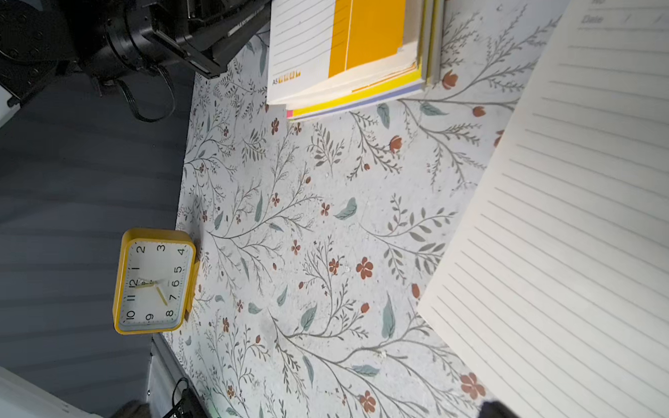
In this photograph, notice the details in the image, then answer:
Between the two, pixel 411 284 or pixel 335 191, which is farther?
pixel 335 191

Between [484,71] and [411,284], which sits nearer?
[484,71]

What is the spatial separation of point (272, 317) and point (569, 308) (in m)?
0.27

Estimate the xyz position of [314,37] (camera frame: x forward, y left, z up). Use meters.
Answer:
(0.259, 0.016, 0.119)

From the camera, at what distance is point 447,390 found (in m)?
0.21

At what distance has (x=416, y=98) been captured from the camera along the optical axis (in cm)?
25.4

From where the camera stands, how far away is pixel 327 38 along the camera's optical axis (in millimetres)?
250

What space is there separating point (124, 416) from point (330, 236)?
233 mm

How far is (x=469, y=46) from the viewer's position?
228 mm

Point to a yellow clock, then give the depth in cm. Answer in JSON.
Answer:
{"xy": [156, 280], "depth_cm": 49.1}

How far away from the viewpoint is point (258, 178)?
0.41m

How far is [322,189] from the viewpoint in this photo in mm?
320

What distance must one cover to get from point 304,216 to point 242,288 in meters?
0.14

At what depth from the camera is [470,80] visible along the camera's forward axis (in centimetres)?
22.6

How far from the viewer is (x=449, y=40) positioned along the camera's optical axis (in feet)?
0.79

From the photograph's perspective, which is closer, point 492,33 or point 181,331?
point 492,33

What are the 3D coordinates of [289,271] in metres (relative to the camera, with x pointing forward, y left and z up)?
(0.346, 0.048, -0.061)

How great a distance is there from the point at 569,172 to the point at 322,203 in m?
0.19
